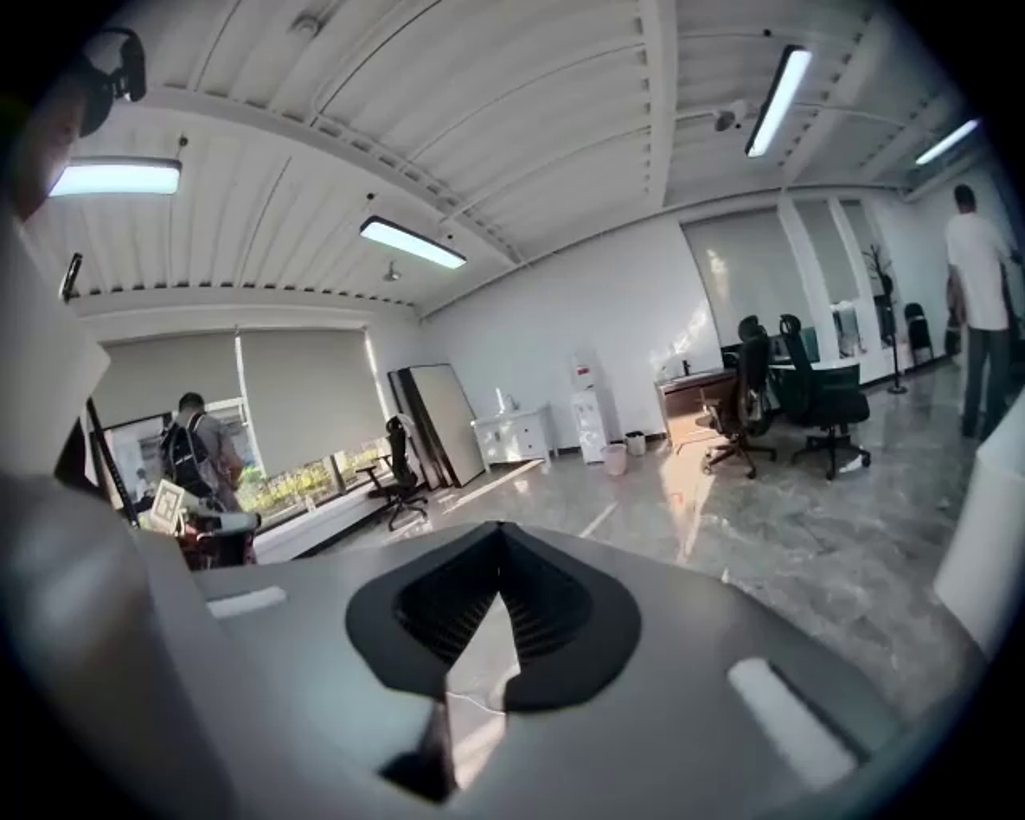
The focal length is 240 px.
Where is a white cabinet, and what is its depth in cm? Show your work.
Location: (514, 431)
Opposite edges: (509, 414), (516, 462)
Apparent size = √((516 − 509)² + (462 − 414)²) = 49 px
Real size ≈ 68.1 cm
Distance from the camera = focal length × real size / apparent size = 240 × 68.1 / 49 = 333.6 cm
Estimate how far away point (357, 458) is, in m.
3.022
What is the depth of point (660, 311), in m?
2.606
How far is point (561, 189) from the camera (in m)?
1.971
